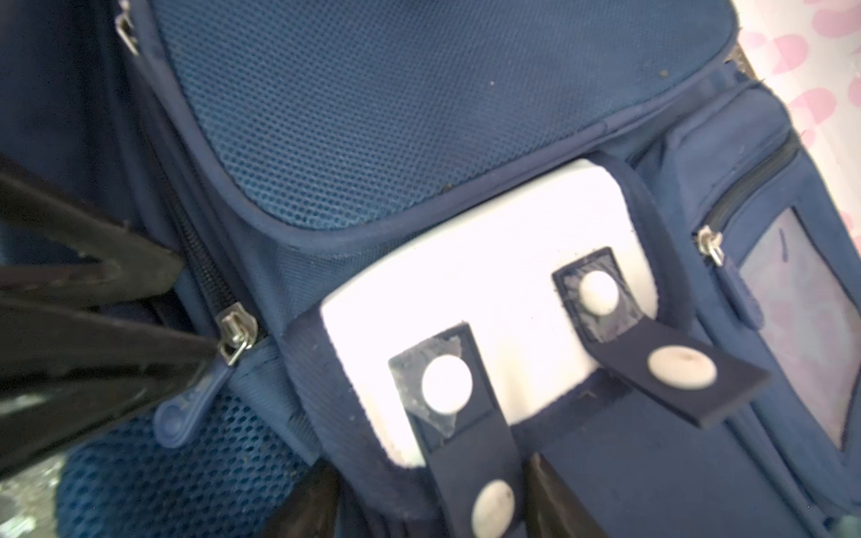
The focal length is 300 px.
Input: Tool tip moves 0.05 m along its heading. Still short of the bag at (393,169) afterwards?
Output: No.
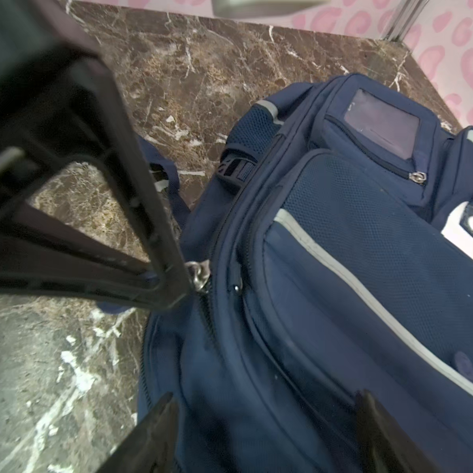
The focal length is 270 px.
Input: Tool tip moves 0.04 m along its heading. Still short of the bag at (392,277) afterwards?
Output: Yes.
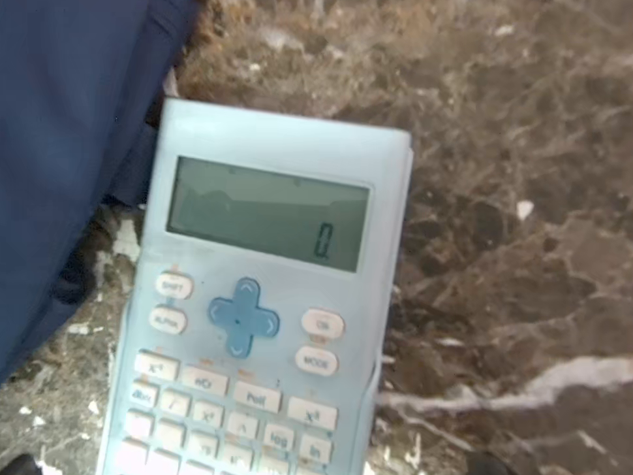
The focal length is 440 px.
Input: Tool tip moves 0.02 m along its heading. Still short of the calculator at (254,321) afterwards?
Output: Yes.
